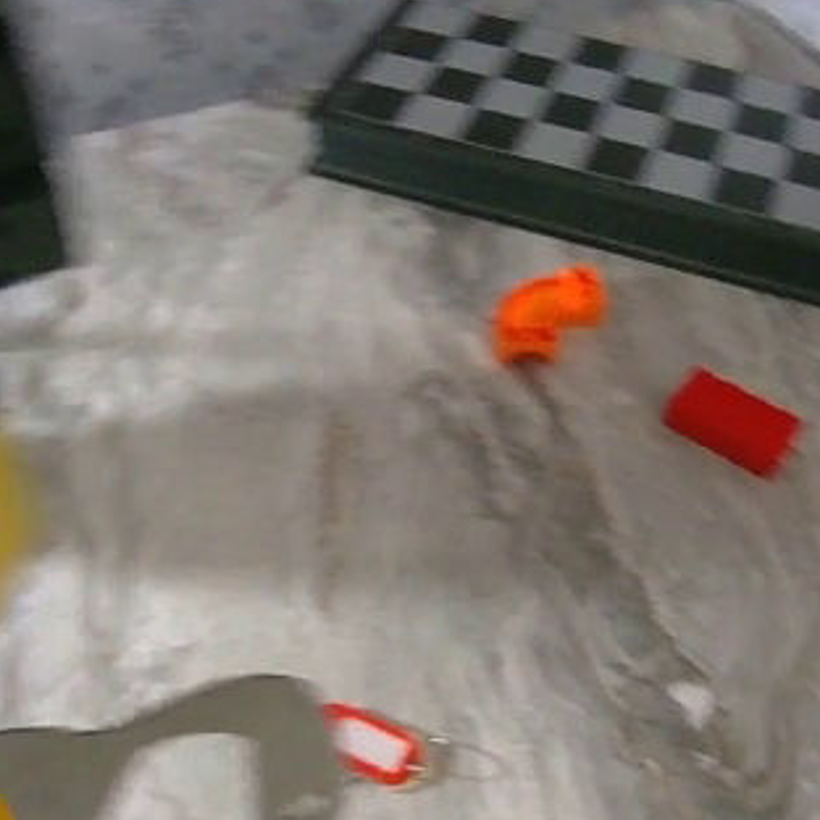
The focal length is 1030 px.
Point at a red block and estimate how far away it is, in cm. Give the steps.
Pixel: (716, 413)
Opposite edges: (676, 394), (789, 451)
Apparent size = sqrt((789 - 676)^2 + (451 - 394)^2) = 127 px
Real size: about 6.3 cm
Distance from the camera = focal length * real size / apparent size = 1030 * 6.3 / 127 = 51.1 cm
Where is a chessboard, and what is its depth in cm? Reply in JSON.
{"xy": [703, 169], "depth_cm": 63.1}
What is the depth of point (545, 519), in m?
0.502
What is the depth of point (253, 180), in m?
0.666
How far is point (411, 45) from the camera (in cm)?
70.7
